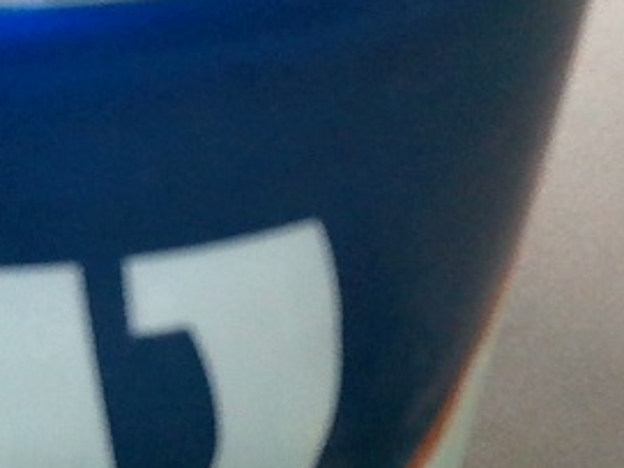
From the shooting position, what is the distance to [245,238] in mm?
87

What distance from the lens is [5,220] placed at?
80 mm

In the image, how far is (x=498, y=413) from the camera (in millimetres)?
263

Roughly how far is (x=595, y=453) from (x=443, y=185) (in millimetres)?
155

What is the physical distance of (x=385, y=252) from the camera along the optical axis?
0.330ft

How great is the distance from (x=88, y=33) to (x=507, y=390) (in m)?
0.214

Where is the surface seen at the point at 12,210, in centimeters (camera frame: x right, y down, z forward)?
(-2.8, -0.2, 8.0)

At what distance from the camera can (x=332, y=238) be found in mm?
94

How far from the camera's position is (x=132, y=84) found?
0.080 metres

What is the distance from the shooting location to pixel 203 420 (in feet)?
0.297

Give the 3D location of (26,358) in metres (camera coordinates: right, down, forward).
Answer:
(-0.027, 0.012, 0.083)

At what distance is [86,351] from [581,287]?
0.241 metres

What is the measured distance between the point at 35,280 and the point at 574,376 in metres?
0.220

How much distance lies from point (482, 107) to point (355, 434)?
0.080 metres

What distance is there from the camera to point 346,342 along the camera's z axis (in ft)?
0.323

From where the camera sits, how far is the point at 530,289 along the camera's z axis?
297mm

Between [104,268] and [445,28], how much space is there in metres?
0.053

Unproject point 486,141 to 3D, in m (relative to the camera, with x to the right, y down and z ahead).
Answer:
(0.033, -0.018, 0.174)
